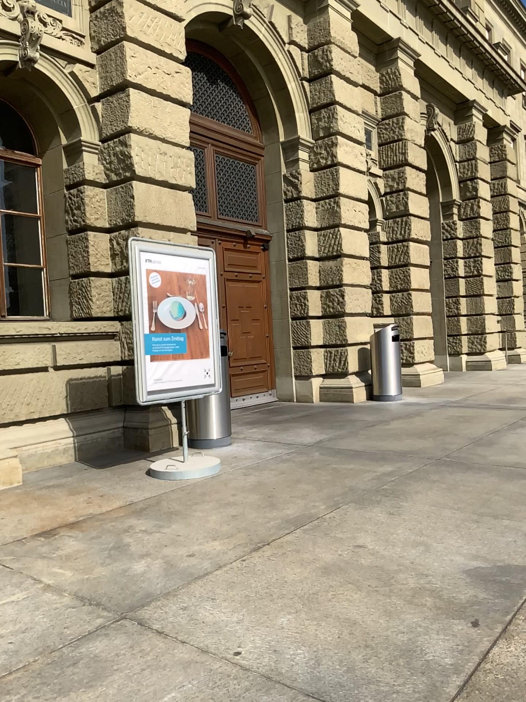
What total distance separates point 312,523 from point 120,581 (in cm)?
124

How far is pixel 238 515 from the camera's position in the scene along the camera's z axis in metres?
3.86

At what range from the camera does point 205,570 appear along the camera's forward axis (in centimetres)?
298

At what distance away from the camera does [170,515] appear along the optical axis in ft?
12.9

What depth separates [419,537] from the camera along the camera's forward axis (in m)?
3.21

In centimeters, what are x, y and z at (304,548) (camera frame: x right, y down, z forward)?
(23, 112, 320)

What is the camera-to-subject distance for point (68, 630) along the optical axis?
2.43 m

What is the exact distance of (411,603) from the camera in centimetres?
249

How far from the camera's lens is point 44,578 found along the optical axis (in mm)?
2924

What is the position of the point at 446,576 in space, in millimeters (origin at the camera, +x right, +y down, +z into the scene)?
(860, 1082, 2723)

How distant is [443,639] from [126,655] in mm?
1208

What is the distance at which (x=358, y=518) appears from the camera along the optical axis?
11.9 feet

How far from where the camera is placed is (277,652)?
2186 millimetres

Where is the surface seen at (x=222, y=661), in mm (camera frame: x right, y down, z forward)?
(-147, 1167, 2152)
